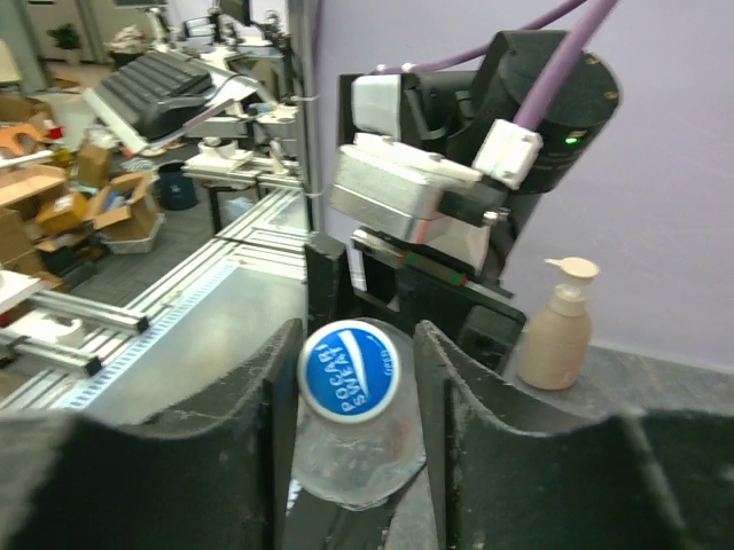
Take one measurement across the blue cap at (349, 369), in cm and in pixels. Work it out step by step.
True size ≈ 3.0 cm
Edge pixels: (349, 320), (349, 423)
Apparent size = 423 - 320 = 103 px
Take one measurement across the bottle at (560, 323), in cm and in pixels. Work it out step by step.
True size ≈ 7.9 cm
Edge pixels: (535, 316), (591, 332)
Apparent size = sqrt((591 - 535)^2 + (332 - 316)^2) = 58 px
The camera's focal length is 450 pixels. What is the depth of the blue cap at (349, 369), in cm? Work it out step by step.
Depth = focal length * true size / apparent size = 450 * 3.0 / 103 = 13.1 cm
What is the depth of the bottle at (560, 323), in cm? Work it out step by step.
Depth = focal length * true size / apparent size = 450 * 7.9 / 58 = 61.3 cm
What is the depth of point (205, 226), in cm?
285.2
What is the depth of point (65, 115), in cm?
392.3
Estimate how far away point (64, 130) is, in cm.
359.9
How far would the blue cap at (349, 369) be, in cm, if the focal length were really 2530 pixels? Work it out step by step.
Depth = focal length * true size / apparent size = 2530 * 3.0 / 103 = 73.7 cm
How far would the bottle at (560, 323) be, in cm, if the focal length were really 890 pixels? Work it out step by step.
Depth = focal length * true size / apparent size = 890 * 7.9 / 58 = 121.2 cm
